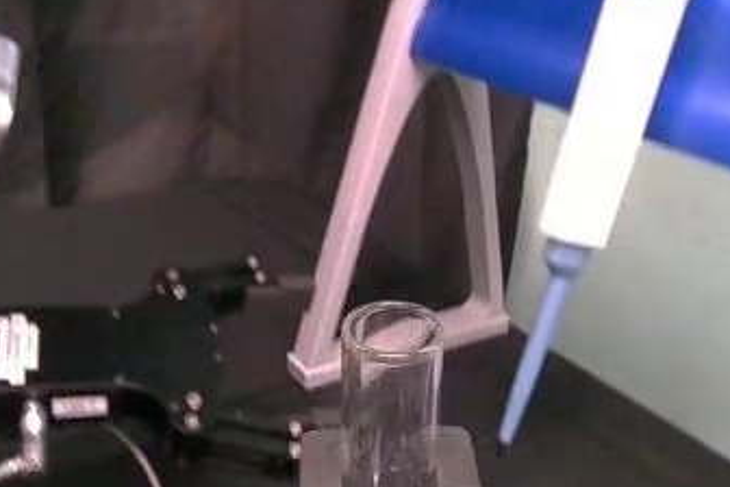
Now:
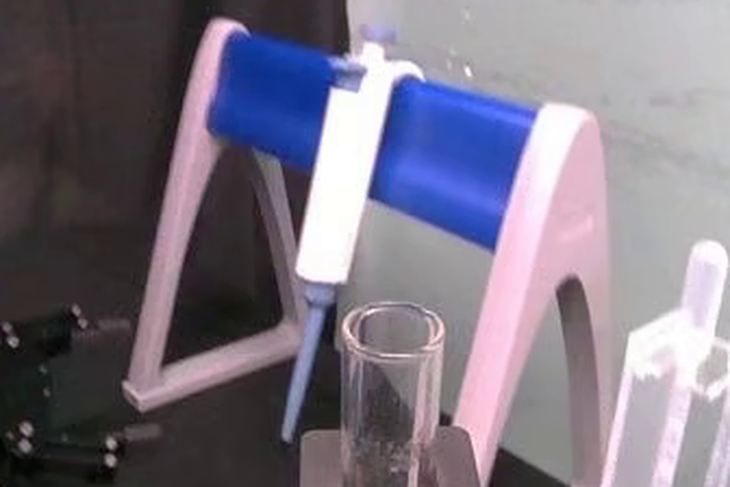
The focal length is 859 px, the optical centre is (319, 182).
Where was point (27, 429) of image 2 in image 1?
[194, 401]
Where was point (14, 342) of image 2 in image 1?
[180, 293]
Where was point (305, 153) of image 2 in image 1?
[548, 79]
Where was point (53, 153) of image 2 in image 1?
[212, 99]
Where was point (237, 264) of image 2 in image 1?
[400, 235]
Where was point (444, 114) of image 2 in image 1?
out of view
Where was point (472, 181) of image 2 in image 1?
out of view
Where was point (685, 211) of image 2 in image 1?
out of view
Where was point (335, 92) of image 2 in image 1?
out of view
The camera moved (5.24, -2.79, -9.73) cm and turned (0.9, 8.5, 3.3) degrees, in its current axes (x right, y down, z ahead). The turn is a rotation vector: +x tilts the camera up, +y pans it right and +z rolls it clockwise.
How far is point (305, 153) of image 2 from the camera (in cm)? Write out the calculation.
In image 1: (548, 79)
Lens distortion: small
Without the rotation = (548, 79) rotated by (-0.9, -8.5, -3.3) degrees = (410, 86)
Parallax in x = 410 − 305 = 105 px
Pixels from centre = 410 − 319 = 91 px
Depth = (focal length × move right − pixels from centre × move ahead) ÷ parallax = (859 × 5.24 − 91 × (-9.73)) ÷ 105 = (4501.16 − (-885.43)) ÷ 105 = 5386.59 ÷ 105 = 51.3 cm
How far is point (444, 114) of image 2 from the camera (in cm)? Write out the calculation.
In image 1: out of view, so can't triangulate
Depth by eye ≈ 43.4 cm
